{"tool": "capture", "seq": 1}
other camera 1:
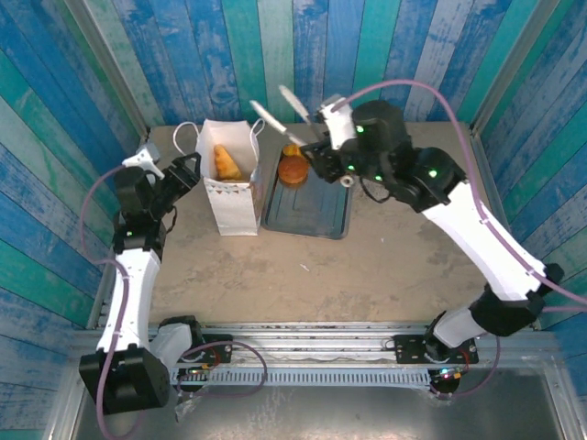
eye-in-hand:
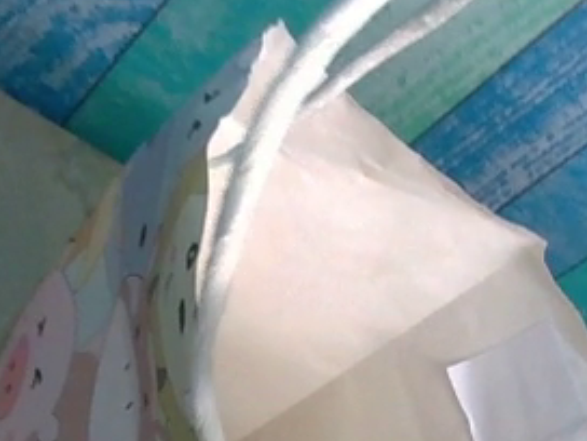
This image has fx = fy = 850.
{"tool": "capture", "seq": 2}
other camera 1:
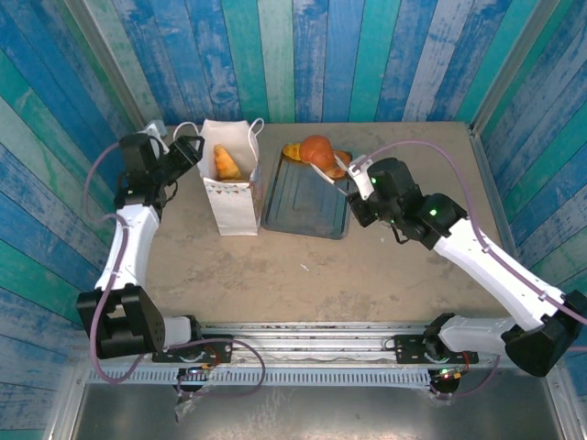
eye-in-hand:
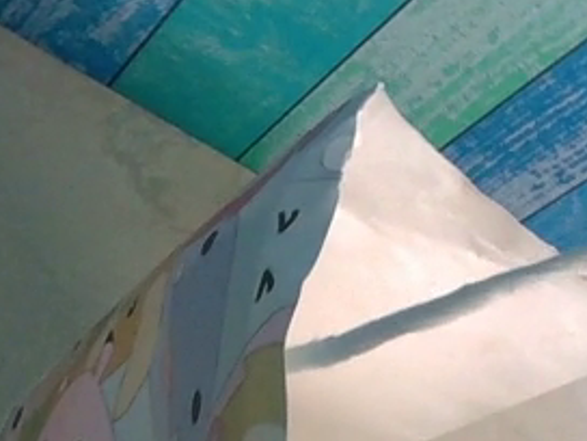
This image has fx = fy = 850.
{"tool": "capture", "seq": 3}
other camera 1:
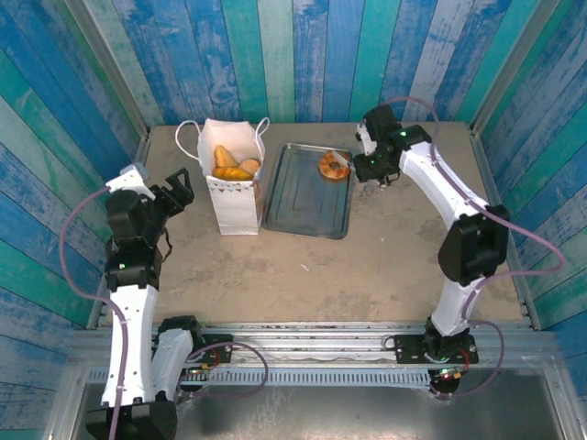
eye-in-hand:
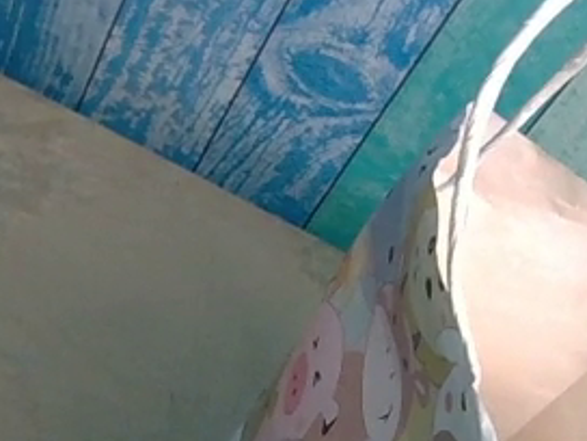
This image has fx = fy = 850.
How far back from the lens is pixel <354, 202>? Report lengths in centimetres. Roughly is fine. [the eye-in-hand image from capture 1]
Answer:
Along the camera's viewing axis, pixel <354, 202> is 26 centimetres out.
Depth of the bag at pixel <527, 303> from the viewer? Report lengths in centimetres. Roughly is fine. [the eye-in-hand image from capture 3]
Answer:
From where the picture was taken, the bag at pixel <527, 303> is about 34 centimetres away.
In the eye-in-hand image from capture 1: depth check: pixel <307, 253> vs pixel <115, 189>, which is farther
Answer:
Comparing how far pixel <307, 253> and pixel <115, 189> are from the camera, the farther is pixel <307, 253>.
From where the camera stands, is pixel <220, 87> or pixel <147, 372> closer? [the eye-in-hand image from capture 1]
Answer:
Depth-wise, of pixel <220, 87> and pixel <147, 372>, the nearer is pixel <147, 372>.
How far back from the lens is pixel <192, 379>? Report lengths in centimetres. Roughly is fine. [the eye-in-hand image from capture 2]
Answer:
The camera is separated from pixel <192, 379> by 16 centimetres.
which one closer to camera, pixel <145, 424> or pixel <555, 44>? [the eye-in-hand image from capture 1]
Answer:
Checking pixel <145, 424> against pixel <555, 44>, the one with less depth is pixel <145, 424>.
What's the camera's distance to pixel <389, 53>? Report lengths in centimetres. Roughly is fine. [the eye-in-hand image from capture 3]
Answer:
The distance between the camera and pixel <389, 53> comes out to 58 centimetres.
